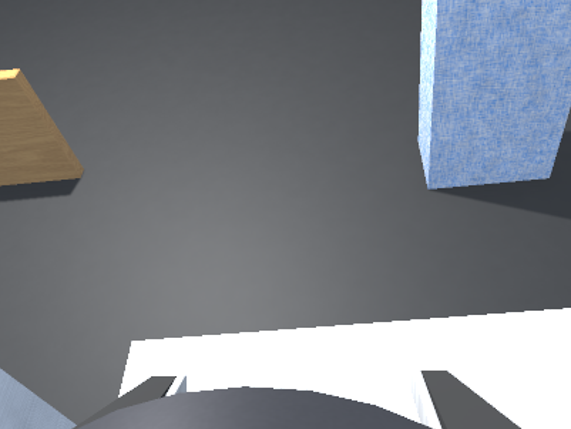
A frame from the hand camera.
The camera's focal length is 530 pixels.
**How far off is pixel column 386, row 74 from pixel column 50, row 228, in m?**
Looks like 1.442 m.

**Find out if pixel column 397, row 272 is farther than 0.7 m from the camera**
yes

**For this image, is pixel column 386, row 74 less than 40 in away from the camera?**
no

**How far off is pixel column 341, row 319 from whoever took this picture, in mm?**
I'd estimate 1500 mm.

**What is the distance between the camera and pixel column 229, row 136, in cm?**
Roughly 212.3 cm from the viewpoint.

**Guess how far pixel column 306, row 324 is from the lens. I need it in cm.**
Roughly 151.1 cm.

